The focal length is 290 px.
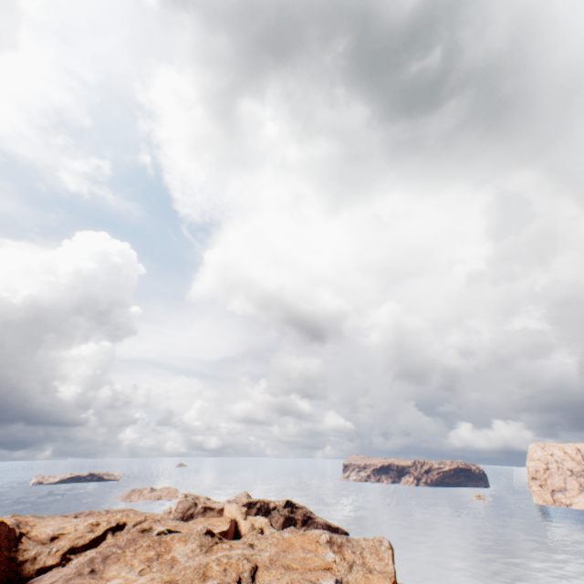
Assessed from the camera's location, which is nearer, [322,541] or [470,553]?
[322,541]

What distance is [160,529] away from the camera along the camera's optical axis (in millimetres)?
52750

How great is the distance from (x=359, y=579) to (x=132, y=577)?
37.3 metres

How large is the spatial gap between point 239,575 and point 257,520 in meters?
48.1

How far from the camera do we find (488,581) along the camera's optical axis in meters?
63.3

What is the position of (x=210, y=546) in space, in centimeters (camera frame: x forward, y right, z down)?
(4972, -1391, 4327)

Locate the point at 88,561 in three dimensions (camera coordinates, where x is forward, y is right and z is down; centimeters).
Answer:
(3975, -2776, 3671)

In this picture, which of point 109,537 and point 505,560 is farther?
point 505,560

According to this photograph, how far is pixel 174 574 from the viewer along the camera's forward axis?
38656mm

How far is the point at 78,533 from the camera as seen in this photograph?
5506 centimetres

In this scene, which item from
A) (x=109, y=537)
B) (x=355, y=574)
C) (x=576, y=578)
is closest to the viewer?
(x=355, y=574)

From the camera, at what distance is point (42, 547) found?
49.5 meters

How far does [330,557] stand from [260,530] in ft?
113

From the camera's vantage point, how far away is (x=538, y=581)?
63.7 metres

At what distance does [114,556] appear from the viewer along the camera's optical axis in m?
42.3

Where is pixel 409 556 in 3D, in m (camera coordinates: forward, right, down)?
(76.38, 30.67, 69.10)

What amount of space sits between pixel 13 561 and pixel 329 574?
45.1 meters

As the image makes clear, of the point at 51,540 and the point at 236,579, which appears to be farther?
the point at 51,540

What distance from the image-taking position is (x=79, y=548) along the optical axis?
50844 millimetres

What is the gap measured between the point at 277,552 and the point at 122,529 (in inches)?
1495

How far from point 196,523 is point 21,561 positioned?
115ft

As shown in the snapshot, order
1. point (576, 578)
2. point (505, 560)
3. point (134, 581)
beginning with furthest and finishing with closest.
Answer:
1. point (505, 560)
2. point (576, 578)
3. point (134, 581)

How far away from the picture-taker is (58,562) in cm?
4650
